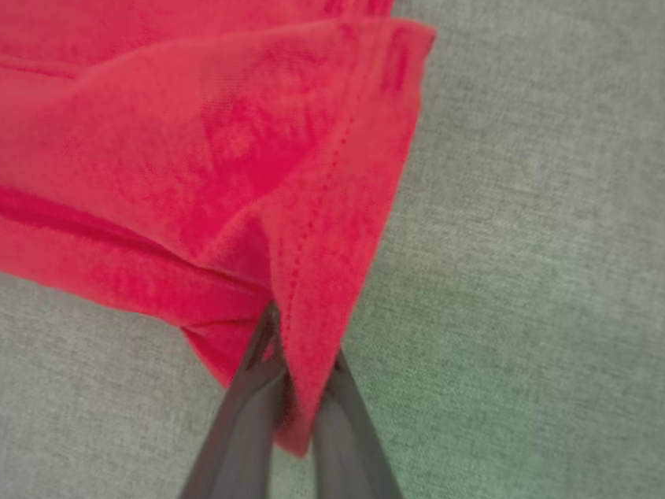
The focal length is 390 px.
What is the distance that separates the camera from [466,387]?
0.112 meters

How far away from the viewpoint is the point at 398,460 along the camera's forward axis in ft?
0.370

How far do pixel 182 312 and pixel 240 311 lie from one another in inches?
0.67

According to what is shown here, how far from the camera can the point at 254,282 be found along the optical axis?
10.5cm

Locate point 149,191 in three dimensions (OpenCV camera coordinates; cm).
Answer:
(-5.3, -1.7, 10.7)

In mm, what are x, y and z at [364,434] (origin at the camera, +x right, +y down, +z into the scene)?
(5, 30, 63)

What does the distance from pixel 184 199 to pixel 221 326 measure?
3.8cm

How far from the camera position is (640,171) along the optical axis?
11.4 cm

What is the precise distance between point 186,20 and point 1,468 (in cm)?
16.5

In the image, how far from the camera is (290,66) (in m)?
0.104

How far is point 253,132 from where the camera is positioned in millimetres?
102

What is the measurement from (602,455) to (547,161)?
82 mm

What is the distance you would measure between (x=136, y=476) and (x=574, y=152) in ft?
0.537

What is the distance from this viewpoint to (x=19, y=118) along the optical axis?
105 mm

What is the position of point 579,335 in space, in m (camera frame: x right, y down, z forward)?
(0.067, 0.023, 0.112)

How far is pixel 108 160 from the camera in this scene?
105 mm

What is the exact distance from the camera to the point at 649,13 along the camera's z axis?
11.7 centimetres
